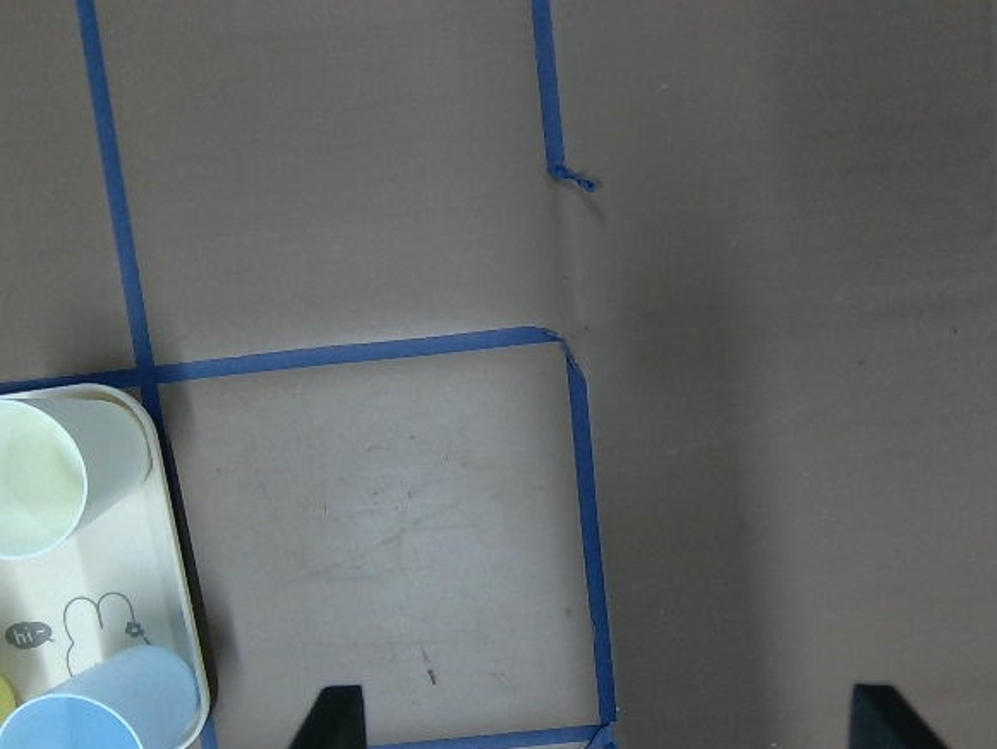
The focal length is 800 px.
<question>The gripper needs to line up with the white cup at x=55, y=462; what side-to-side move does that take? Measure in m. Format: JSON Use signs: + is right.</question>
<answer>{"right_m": -0.301}</answer>
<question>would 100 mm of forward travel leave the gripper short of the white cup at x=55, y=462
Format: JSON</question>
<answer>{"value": true}</answer>
